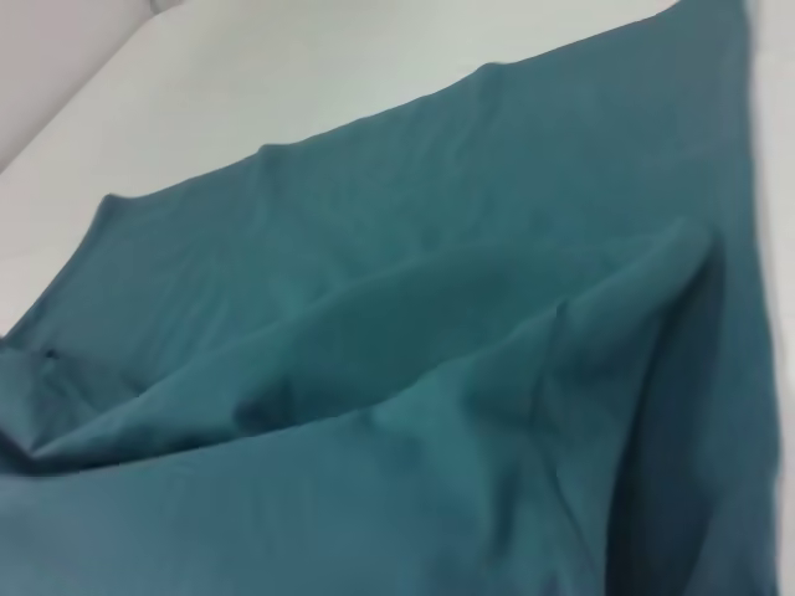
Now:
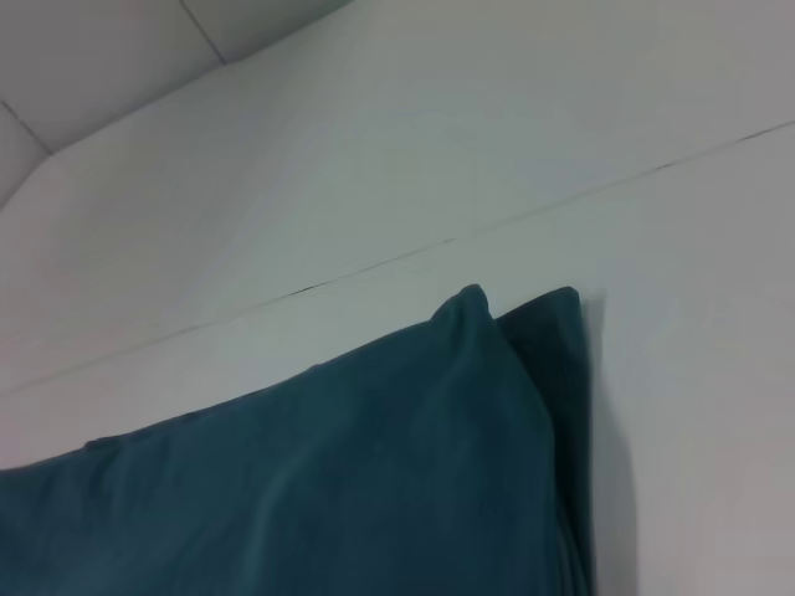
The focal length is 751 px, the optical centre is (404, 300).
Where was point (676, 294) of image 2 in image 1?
out of view
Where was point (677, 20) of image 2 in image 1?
out of view
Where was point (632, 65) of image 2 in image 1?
out of view
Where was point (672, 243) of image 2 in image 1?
out of view
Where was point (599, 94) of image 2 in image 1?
out of view
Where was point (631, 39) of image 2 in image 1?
out of view
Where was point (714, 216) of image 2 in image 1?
out of view
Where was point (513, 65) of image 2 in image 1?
out of view
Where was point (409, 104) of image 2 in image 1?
out of view
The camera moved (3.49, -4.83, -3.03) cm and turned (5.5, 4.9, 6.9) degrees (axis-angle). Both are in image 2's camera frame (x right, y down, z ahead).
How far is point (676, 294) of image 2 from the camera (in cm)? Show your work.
Match in image 1: out of view, so can't triangulate
Estimated depth ≈ 35.1 cm
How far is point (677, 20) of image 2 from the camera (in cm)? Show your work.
Match in image 1: out of view, so can't triangulate
Estimated depth ≈ 52.4 cm
